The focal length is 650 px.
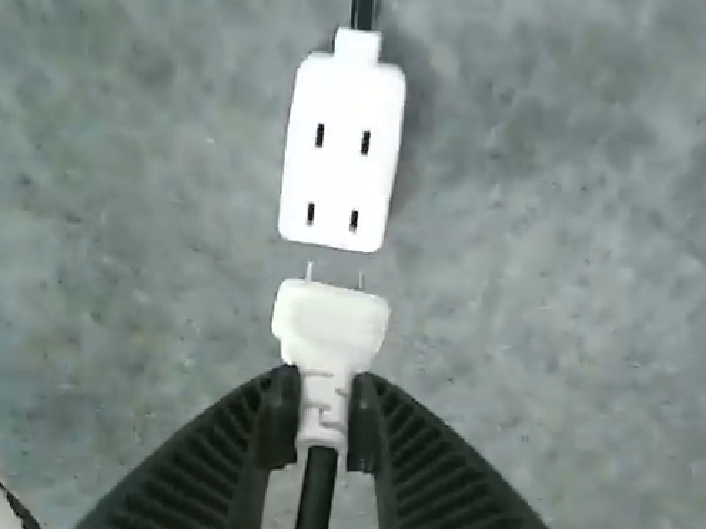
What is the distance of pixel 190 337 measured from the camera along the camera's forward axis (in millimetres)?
224

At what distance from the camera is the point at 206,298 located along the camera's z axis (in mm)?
218

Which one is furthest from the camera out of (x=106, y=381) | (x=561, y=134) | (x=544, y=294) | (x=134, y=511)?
(x=106, y=381)

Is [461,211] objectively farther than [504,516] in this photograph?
Yes

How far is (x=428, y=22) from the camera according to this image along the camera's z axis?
179 millimetres

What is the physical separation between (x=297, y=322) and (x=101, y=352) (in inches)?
4.69

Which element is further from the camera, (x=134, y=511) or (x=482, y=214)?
(x=482, y=214)

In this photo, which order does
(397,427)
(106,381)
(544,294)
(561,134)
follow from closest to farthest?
1. (397,427)
2. (561,134)
3. (544,294)
4. (106,381)

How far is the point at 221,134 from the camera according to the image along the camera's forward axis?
0.637 feet

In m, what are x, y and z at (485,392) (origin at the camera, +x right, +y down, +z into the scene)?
(0.047, 0.046, 0.230)

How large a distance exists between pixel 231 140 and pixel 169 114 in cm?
1.9

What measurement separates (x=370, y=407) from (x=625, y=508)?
0.594 ft

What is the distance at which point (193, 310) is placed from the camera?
0.220 m

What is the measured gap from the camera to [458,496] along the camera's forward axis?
0.095 meters

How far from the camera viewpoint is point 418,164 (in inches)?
7.72

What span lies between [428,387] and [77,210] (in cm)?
13.2

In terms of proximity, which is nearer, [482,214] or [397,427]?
[397,427]

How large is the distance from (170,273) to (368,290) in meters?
0.066

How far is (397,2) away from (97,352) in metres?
0.153

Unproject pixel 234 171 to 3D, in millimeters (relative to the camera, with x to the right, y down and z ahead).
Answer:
(-36, -28, 199)

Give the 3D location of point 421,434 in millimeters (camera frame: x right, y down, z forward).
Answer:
(12, 29, 111)

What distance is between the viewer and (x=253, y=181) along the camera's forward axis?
0.656 feet

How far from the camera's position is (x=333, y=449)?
5.02 inches
